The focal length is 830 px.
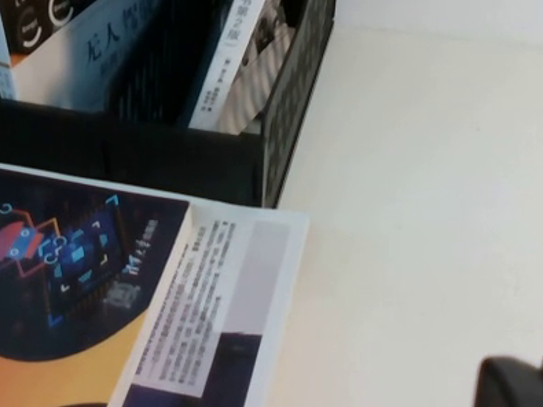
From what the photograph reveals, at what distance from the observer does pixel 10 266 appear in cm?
38.4

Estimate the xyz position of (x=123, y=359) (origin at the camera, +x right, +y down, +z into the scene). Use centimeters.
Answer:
(-6.2, 6.6, 34.8)

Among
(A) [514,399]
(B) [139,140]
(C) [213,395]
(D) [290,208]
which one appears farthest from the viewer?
(D) [290,208]

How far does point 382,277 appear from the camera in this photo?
18.51 inches

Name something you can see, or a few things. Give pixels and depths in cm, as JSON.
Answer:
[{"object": "stand", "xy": [43, 140], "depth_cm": 43.3}, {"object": "table", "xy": [454, 191], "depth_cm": 52.3}]

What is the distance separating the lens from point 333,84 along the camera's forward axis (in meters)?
0.603

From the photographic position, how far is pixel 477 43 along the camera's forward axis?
642mm

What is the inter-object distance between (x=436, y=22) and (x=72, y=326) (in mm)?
401

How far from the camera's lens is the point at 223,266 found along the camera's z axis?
1.342 feet

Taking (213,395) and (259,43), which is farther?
(259,43)

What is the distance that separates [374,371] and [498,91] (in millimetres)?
262

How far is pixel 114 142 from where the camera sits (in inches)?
16.71

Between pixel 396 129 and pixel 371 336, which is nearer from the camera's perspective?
pixel 371 336

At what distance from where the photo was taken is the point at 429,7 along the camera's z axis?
0.637 m

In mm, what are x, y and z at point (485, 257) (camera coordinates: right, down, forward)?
(120, 31, 484)

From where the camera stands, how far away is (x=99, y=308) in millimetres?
368

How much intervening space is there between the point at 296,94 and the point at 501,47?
0.208 metres

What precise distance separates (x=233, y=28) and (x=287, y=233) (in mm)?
108
